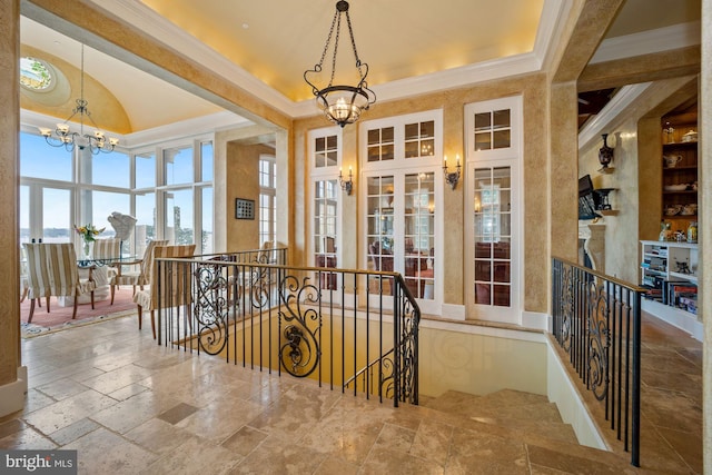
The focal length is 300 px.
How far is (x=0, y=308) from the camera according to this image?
82.4 inches

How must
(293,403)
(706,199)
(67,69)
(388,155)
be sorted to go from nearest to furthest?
1. (706,199)
2. (293,403)
3. (388,155)
4. (67,69)

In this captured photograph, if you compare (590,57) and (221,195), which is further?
(221,195)

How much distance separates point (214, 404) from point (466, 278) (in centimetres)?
354

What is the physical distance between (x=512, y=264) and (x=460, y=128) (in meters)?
2.09

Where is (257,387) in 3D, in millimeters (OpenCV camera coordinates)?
(-804, 1226, 2471)

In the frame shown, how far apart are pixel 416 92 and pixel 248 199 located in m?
4.16

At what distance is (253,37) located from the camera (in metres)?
3.93

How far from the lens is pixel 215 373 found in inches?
107

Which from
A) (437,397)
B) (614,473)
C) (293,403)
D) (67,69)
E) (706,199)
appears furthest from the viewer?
(67,69)

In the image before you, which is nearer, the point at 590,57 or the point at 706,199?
the point at 706,199

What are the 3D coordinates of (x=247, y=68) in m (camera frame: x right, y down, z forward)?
(-1.67, -2.60, 4.66)

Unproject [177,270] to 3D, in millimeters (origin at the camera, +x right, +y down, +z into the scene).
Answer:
(-2120, 396, 3592)

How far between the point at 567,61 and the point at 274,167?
253 inches

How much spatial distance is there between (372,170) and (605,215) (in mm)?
4683

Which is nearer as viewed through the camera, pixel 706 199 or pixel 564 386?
pixel 706 199

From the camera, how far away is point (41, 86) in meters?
6.14

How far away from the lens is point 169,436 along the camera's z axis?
1843 mm

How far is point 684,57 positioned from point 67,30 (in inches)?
249

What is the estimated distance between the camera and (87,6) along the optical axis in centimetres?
277

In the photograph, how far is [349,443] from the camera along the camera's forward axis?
5.91ft

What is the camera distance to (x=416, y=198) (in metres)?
4.80

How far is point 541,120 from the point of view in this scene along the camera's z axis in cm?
399
